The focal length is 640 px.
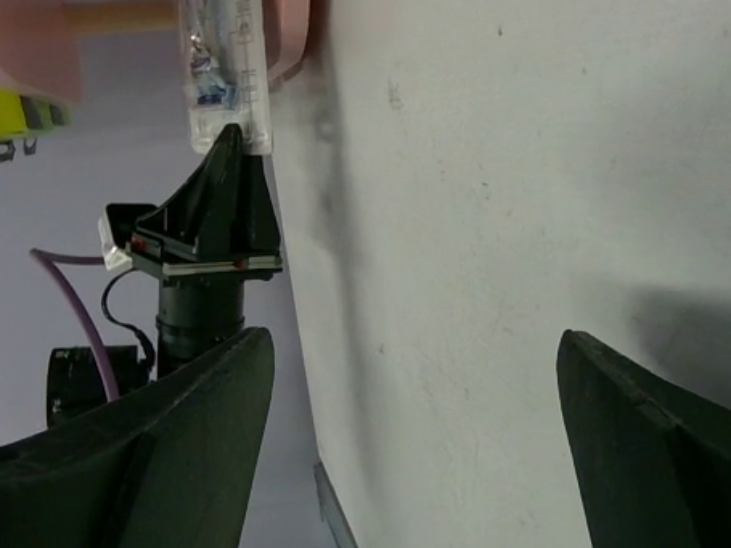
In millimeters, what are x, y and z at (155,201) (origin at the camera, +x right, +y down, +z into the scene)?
(-248, -86, 768)

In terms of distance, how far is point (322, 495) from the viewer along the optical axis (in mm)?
864

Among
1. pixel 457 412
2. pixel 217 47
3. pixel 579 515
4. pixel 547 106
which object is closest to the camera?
pixel 547 106

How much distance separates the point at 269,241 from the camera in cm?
42.1

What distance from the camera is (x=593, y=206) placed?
0.499 ft

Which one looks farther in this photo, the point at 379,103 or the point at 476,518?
the point at 379,103

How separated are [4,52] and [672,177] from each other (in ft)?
1.202

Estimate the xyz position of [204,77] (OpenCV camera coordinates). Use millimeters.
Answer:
(-102, -126, 410)

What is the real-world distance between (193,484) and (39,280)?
73.9cm

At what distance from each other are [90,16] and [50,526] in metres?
0.664

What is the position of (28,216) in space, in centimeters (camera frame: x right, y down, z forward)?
(-37.8, -6.6, 73.7)

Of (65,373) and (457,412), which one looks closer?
(457,412)

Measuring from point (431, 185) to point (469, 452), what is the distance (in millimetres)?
117

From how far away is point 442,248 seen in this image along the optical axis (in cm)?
26.0

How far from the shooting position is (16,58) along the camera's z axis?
0.386 m

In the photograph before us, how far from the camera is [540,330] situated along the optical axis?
0.629 ft

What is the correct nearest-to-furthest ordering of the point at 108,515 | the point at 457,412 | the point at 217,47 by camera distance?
1. the point at 108,515
2. the point at 457,412
3. the point at 217,47

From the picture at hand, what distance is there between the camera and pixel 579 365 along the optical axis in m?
0.124

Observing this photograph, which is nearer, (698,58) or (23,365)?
(698,58)

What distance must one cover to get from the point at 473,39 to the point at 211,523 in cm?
15.8

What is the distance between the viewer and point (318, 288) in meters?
0.590

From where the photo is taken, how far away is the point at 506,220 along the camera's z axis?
200mm

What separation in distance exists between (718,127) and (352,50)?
253 mm
